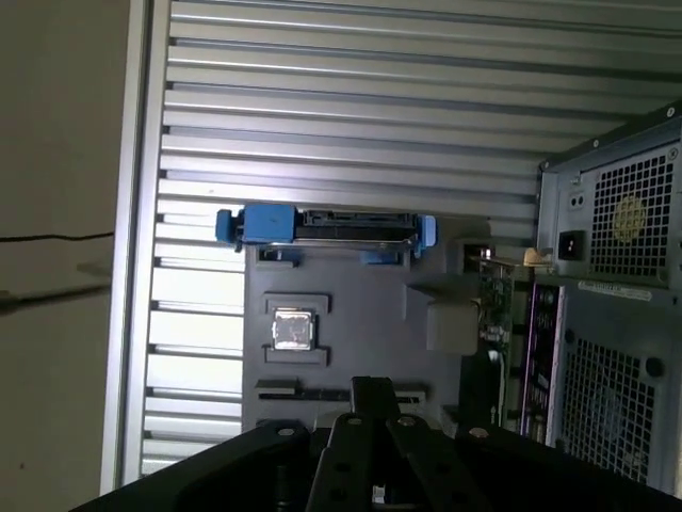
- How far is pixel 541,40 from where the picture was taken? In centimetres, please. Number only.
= 37.4
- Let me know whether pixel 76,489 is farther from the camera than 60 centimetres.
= yes
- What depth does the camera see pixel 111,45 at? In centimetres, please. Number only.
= 116.9
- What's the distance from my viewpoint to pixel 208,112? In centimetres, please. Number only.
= 37.6
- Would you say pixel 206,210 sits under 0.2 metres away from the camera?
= no
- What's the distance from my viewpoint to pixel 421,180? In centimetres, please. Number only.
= 37.7
